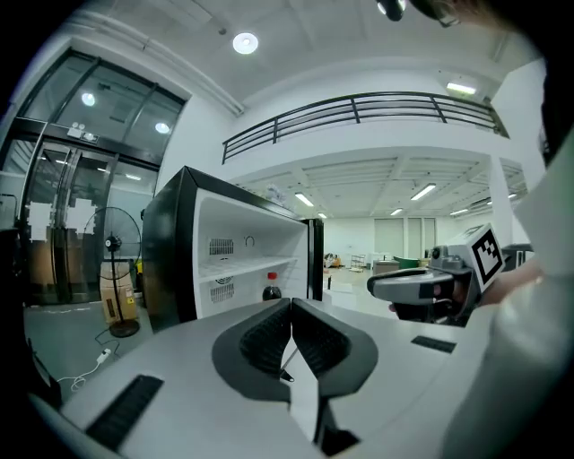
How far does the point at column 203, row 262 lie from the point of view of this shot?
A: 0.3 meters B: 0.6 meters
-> A: 0.3 meters
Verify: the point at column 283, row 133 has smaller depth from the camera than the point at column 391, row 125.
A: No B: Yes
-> A: No
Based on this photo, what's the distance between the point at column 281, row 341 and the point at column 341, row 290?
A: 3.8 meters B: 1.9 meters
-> B: 1.9 meters
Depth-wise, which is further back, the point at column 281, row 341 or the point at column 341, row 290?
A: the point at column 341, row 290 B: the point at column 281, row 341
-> A: the point at column 341, row 290
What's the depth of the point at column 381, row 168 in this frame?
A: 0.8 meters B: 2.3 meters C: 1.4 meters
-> B: 2.3 meters
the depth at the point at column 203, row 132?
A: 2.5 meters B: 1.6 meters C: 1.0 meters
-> A: 2.5 meters
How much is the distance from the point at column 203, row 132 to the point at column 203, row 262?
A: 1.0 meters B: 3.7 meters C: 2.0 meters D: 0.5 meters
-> B: 3.7 meters
